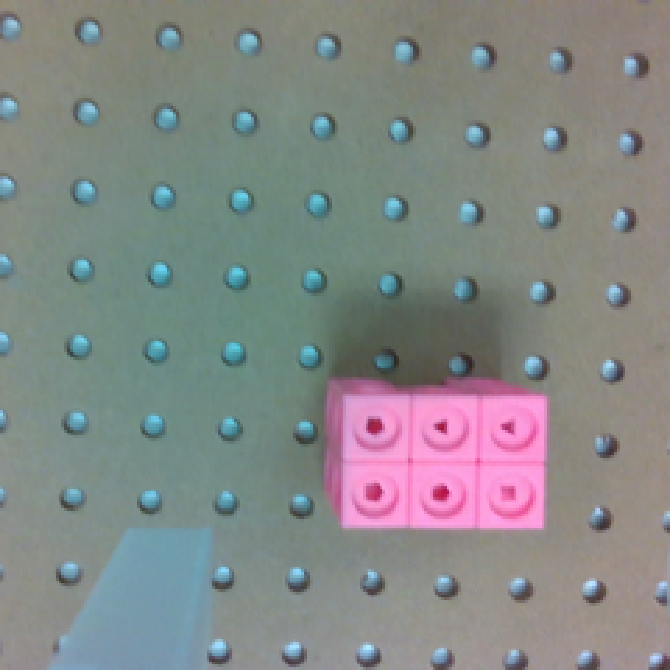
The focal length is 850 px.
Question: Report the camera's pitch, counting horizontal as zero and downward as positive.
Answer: roughly 81 degrees

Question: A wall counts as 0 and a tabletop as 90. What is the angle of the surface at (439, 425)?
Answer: roughly 85 degrees

